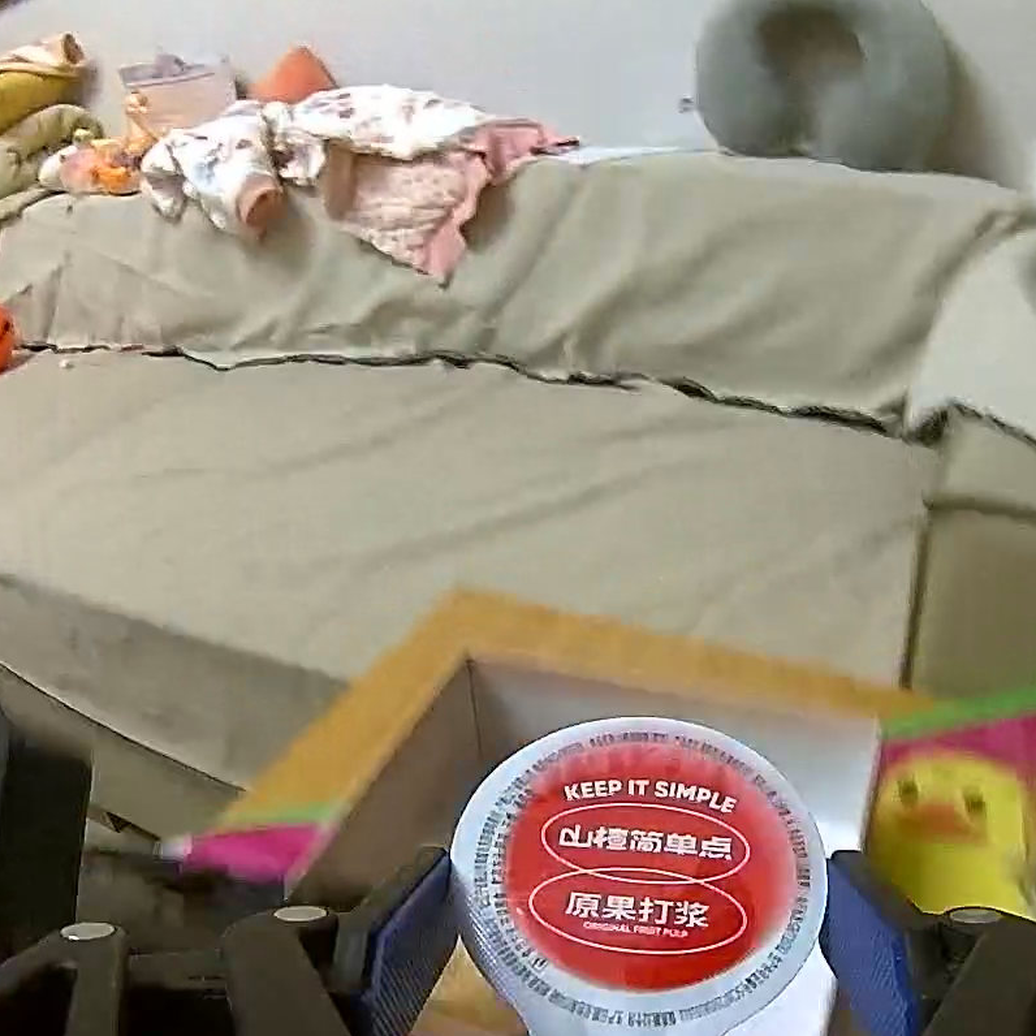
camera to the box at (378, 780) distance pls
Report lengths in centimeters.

About 38.9 centimeters

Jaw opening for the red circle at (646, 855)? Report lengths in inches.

About 1.5 inches

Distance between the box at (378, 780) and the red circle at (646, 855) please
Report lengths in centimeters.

About 28.6 centimeters

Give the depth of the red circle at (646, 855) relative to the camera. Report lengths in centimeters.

About 12.6 centimeters

